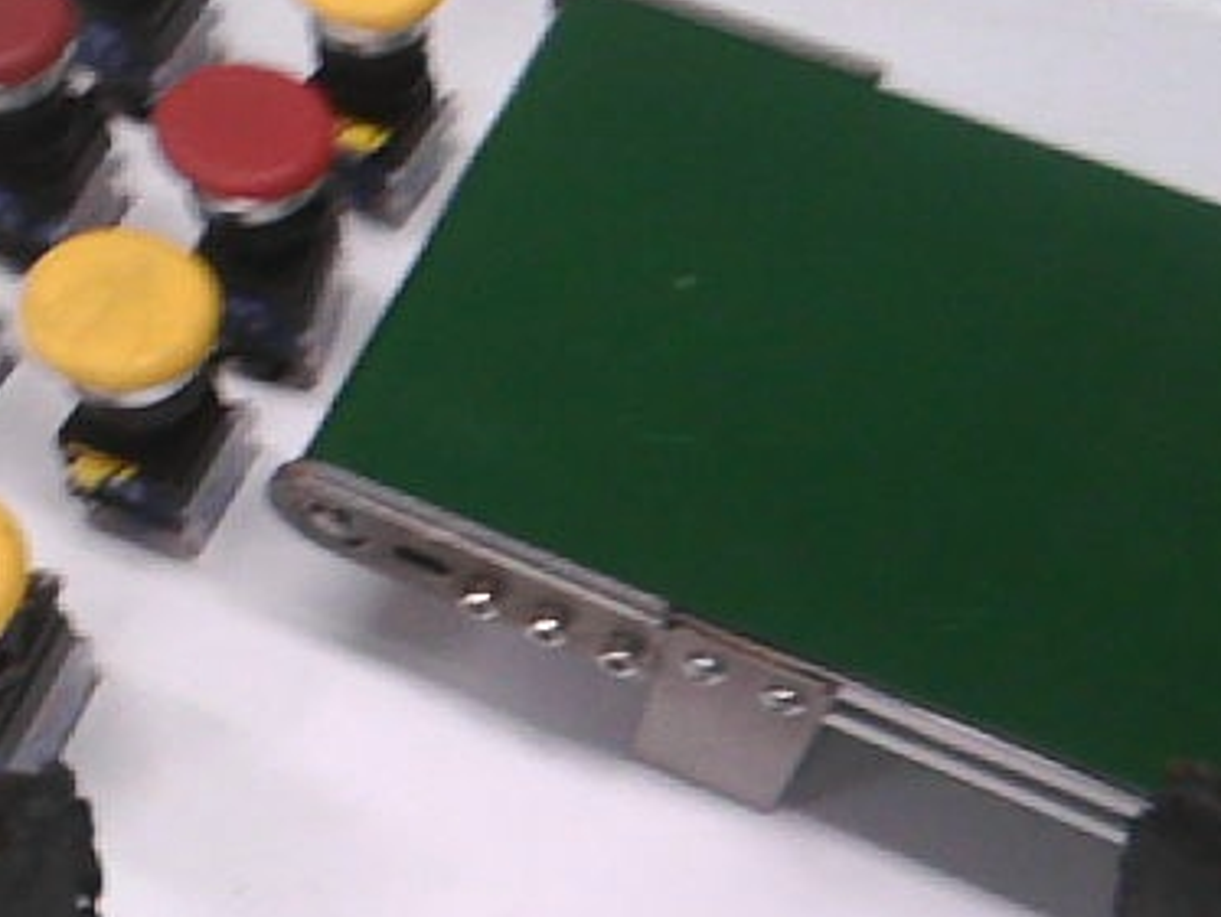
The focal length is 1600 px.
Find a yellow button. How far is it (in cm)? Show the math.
Location: (119, 305)
Endpoints: (28, 289), (218, 336)
Span in pixels = sqrt((218 - 28)^2 + (336 - 289)^2) = 196 px
Real span ≈ 3.7 cm
Depth = focal length * real span / span in pixels = 1600 * 3.7 / 196 = 30.2 cm
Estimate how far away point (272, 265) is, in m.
0.358
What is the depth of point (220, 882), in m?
0.332
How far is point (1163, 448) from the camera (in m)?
0.328
